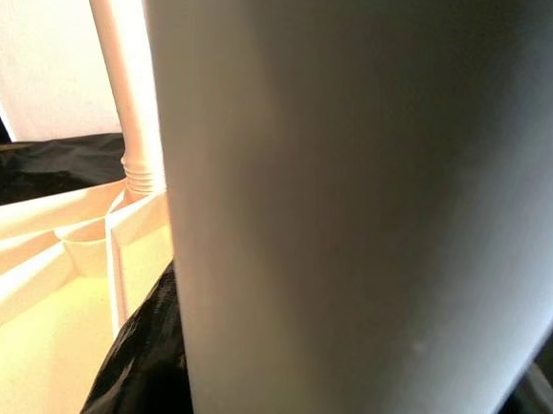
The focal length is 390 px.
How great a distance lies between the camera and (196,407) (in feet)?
0.209

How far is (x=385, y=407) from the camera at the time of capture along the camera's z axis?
6.0 centimetres

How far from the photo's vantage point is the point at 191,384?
6.3cm

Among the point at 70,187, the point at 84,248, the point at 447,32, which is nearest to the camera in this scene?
the point at 447,32

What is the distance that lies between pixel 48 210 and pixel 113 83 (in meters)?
0.113

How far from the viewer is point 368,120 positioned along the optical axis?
45 millimetres

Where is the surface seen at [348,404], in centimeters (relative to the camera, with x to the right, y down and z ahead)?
(1.1, 3.1, 6.0)

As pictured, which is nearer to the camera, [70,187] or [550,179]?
[550,179]

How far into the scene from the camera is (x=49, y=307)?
0.714ft

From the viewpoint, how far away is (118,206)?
0.280 meters

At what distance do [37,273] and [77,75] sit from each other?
0.275m

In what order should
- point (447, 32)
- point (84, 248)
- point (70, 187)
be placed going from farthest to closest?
point (70, 187)
point (84, 248)
point (447, 32)

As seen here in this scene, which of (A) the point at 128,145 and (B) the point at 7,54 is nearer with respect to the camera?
(A) the point at 128,145

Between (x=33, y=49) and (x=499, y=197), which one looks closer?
(x=499, y=197)

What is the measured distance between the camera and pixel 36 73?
1.387 feet

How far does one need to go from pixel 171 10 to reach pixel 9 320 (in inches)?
9.06

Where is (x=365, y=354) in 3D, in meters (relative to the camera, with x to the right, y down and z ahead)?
(0.013, 0.021, 0.056)

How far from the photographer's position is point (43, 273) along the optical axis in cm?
24.3

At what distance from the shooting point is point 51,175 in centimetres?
38.7

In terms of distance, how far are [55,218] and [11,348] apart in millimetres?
113

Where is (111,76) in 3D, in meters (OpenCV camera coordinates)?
(-0.111, -0.088, 0.259)

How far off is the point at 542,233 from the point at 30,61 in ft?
1.653
